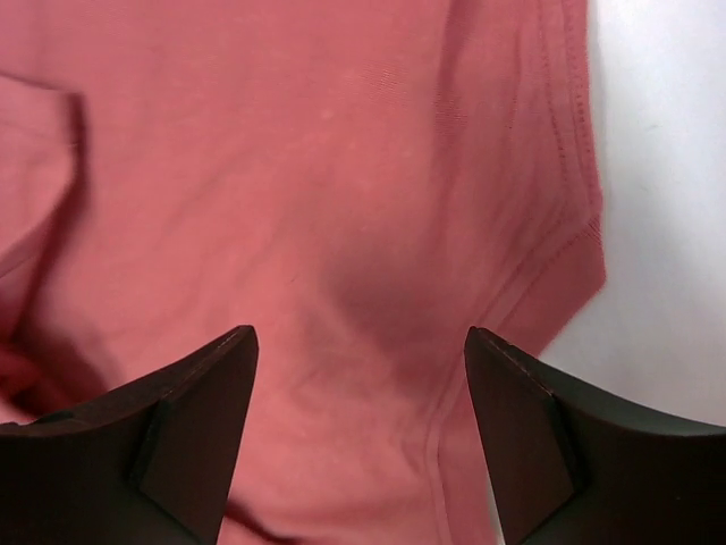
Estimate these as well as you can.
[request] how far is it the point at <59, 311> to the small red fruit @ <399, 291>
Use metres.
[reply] small red fruit not visible
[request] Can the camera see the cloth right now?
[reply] yes
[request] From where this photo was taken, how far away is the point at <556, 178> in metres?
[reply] 0.151
